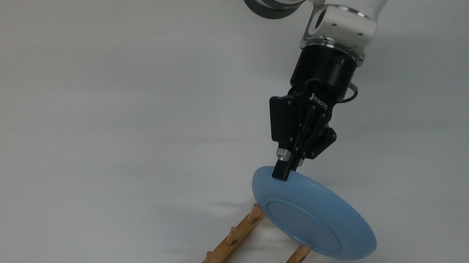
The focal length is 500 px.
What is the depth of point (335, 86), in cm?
63.6
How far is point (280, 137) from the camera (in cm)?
64.2
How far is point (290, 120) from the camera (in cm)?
62.8
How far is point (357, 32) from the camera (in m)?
0.594
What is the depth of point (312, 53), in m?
0.647
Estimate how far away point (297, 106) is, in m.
0.638
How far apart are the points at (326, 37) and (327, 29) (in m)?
0.020
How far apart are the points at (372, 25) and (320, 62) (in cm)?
7.7
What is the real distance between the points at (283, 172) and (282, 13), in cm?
25.4
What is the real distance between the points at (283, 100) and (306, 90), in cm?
4.2
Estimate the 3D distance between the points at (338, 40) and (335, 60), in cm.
2.5
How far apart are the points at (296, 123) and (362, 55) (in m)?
0.124
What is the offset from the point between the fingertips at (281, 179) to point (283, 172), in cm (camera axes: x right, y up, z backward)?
0.1, 1.0, 1.0
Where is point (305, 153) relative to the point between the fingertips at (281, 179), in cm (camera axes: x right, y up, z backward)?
3.2, 3.6, -0.3
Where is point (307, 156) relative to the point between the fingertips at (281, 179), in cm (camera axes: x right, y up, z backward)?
3.7, 3.1, -1.5
